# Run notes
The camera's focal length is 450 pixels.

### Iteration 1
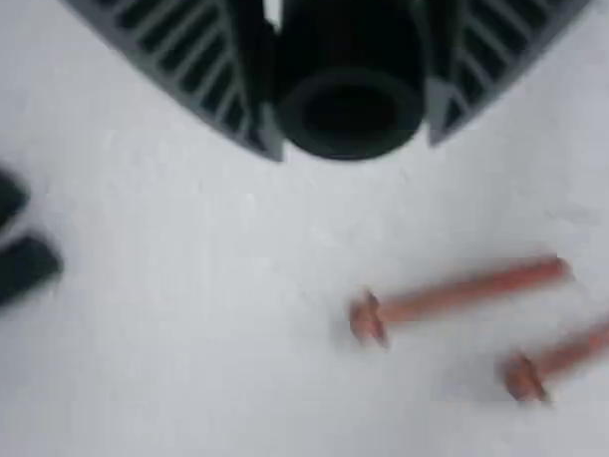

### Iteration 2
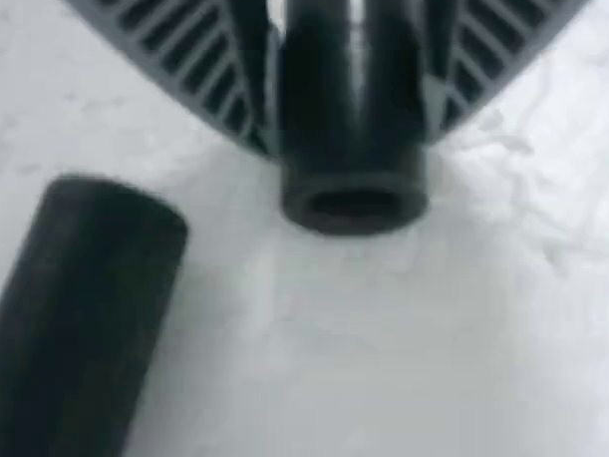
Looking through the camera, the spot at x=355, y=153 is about 8.7 cm away.
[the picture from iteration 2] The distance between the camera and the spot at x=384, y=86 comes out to 8.8 cm.
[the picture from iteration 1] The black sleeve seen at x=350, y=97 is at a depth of 9.4 cm.
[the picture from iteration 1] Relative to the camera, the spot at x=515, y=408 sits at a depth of 27.1 cm.
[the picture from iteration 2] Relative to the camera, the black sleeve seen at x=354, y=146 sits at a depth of 8.7 cm.
